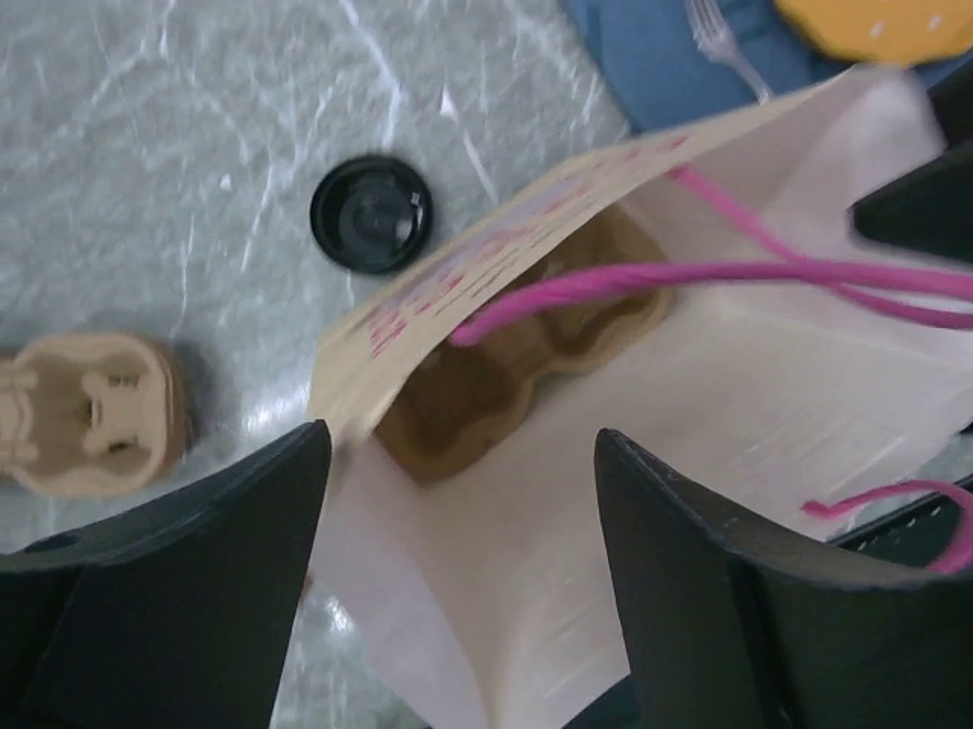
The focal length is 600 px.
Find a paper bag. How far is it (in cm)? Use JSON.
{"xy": [484, 653], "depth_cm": 21.9}
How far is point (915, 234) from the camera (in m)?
0.153
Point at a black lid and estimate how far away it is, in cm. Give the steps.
Position in the image: (373, 201)
Endpoints: (310, 214), (432, 214)
Apparent size = 432 - 310 = 122 px
Physical size ≈ 8.7 cm
Distance = focal length · physical size / apparent size = 600 · 8.7 / 122 = 42.8 cm
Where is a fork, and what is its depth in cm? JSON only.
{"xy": [715, 38], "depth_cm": 44.6}
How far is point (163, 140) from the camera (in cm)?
44.7
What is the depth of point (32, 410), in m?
0.379
